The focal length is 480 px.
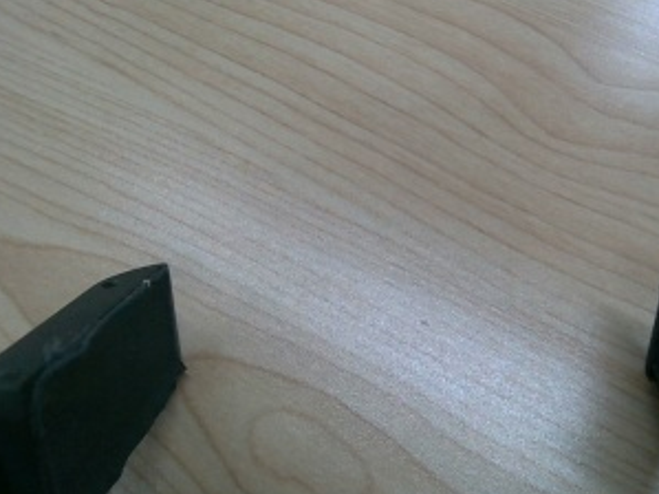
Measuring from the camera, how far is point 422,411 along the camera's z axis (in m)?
0.091

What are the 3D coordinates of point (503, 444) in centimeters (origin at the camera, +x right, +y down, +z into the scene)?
(3.3, 3.7, 8.7)

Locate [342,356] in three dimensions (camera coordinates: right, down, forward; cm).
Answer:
(0.3, 2.2, 9.8)

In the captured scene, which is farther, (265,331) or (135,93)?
(135,93)

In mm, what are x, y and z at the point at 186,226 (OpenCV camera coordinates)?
(-33, -5, 114)

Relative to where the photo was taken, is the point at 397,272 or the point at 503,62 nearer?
the point at 397,272

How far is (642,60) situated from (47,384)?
0.508 feet

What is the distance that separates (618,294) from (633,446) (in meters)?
0.031

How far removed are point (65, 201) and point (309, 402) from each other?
7.7 cm

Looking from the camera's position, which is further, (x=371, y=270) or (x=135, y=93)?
(x=135, y=93)

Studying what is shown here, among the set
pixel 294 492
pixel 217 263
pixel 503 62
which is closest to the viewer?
pixel 294 492

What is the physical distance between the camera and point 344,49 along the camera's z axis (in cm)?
13.7

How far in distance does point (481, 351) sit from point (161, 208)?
8.0 cm

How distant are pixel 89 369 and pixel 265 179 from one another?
66 mm

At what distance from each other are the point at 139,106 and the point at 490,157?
0.305 feet

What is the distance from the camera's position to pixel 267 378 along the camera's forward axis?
9.7 centimetres

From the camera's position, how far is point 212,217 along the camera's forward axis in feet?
0.377

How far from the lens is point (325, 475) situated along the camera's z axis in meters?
0.088

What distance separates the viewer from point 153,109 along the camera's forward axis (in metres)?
0.132

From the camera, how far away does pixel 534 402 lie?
0.090 metres

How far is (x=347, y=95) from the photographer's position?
5.07 inches

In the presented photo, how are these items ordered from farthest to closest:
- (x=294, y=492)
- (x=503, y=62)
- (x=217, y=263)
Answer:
(x=503, y=62), (x=217, y=263), (x=294, y=492)

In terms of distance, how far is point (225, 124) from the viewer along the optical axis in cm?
12.7
